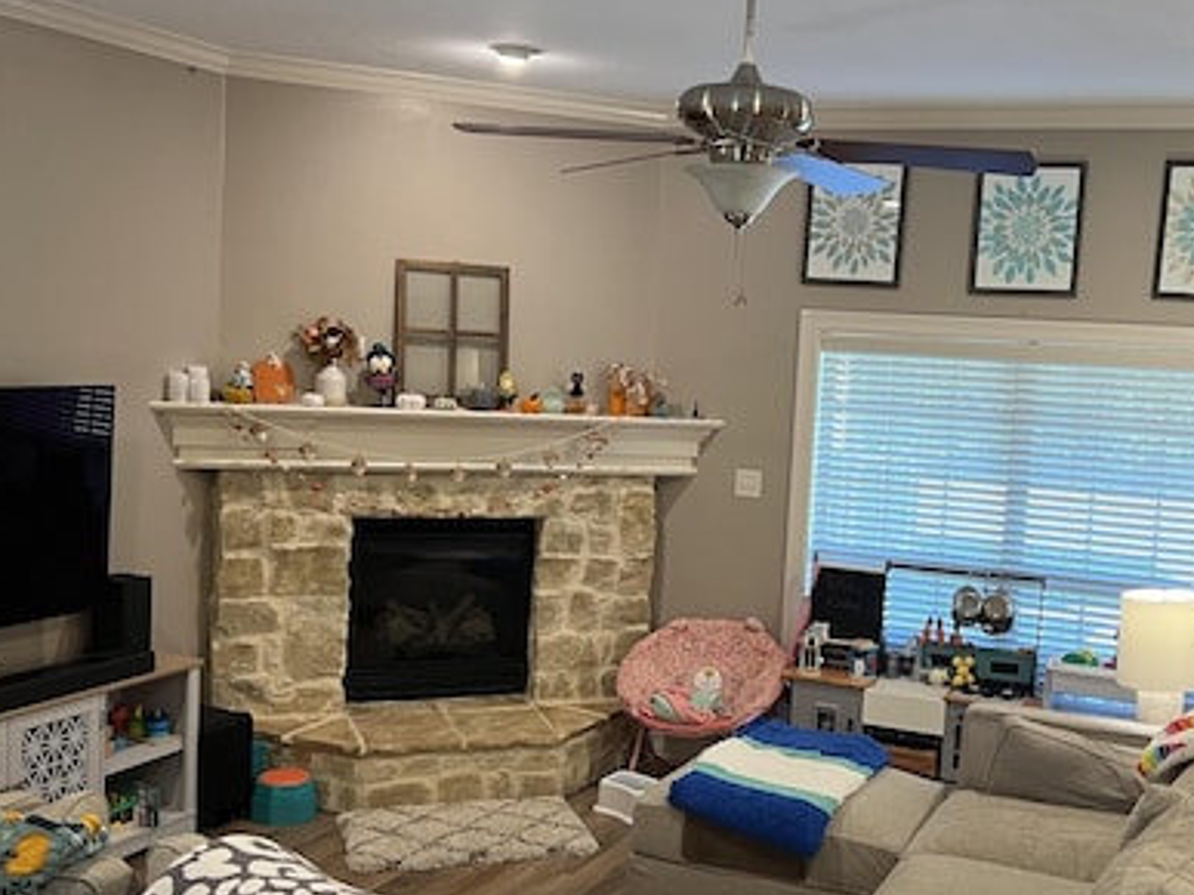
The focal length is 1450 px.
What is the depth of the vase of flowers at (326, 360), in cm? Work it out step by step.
Edges: (317, 317), (347, 403)
Physical size ≈ 35.1 cm
Size in the image = √((347 - 317)² + (403 - 317)²) = 91 px
Depth = focal length × physical size / size in the image = 1450 × 35.1 / 91 = 559.3 cm
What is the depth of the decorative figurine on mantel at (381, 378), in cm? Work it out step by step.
Edges: (378, 340), (380, 407)
Physical size ≈ 25.9 cm
Size in the image = √((380 - 378)² + (407 - 340)²) = 67 px
Depth = focal length × physical size / size in the image = 1450 × 25.9 / 67 = 560.5 cm
